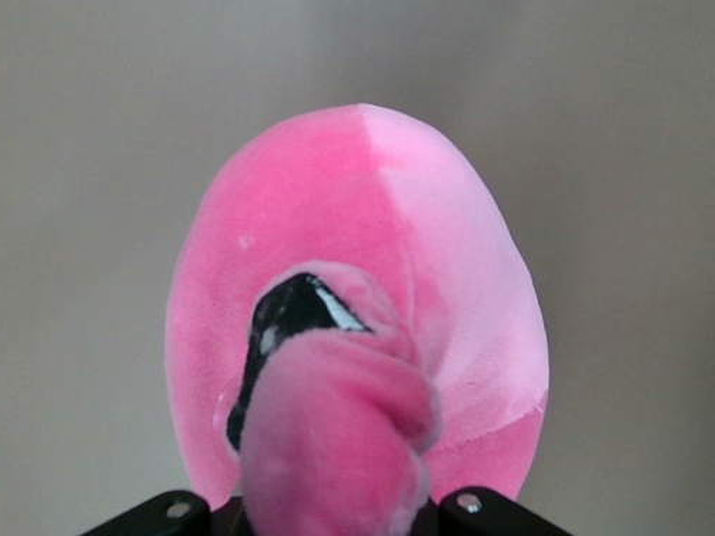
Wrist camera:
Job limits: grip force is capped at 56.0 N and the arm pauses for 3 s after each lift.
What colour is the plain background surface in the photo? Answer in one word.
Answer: Grey
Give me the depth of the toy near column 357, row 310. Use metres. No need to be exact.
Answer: 0.14 meters or so.
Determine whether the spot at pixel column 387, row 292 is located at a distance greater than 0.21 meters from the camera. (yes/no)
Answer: No.
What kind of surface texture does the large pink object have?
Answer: Soft, fuzzy plush
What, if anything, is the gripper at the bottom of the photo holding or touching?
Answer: It appears to be holding a pink plush object with a shiny black part.
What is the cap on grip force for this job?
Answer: The grip force is capped at 56.0 N.
